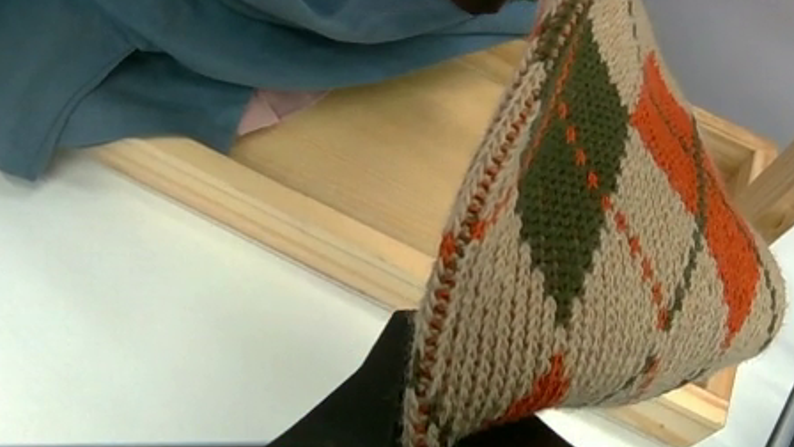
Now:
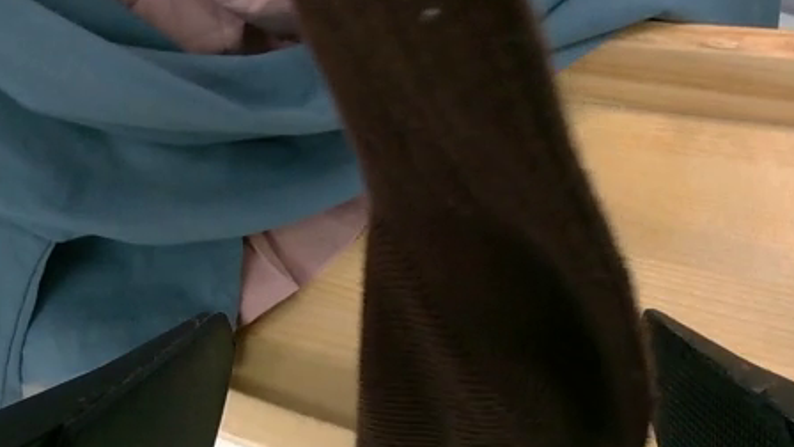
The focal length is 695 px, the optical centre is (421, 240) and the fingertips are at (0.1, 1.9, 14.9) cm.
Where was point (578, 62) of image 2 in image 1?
[493, 48]
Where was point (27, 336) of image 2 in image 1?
[80, 102]
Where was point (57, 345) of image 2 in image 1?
[103, 116]
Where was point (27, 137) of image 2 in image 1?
out of view
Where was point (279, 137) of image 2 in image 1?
[307, 31]
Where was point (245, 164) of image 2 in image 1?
[274, 41]
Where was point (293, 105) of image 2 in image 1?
[326, 13]
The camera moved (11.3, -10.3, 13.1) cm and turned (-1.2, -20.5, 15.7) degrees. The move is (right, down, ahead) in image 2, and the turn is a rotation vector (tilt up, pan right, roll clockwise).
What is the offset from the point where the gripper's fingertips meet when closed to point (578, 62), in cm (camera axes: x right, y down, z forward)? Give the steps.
Same point in image 1: (493, 48)
Lens distortion: small
Corrected for the turn = (493, 48) rotated by (1.2, 20.5, -15.7) degrees = (698, -37)
Parallax in x = 698 - 578 = 120 px
Pixels from centre = 698 - 421 = 277 px
Depth = (focal length * move right - pixels from centre * move ahead) / parallax = (695 * 11.3 - 277 * 13.1) / 120 = (7853.5 - 3628.7) / 120 = 4224.8 / 120 = 35.2 cm
Right of the camera = (x - centre x) * depth / focal length = (578 - 421) * 35.2 / 695 = 8.0 cm
Down from the camera = (y - centre y) * depth / focal length = (62 - 240) * 35.2 / 695 = -9.0 cm
Offset = (right, down, depth) - fingertips = (8.0, -9.0, 35.2) - (0.1, 1.9, 14.9) = (7.9, -10.9, 20.3) cm
Between the fingers? no
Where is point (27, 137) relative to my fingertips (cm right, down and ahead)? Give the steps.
Same point in image 1: out of view, so can't triangulate
Depth by eye ≈ 27.6 cm
Right of the camera ≈ -15.9 cm
Down from the camera ≈ -4.1 cm
Offset = (right, down, depth) - fingertips = (-15.9, -4.1, 27.6) - (0.1, 1.9, 14.9) = (-16.0, -6.0, 12.7) cm
Between the fingers? no
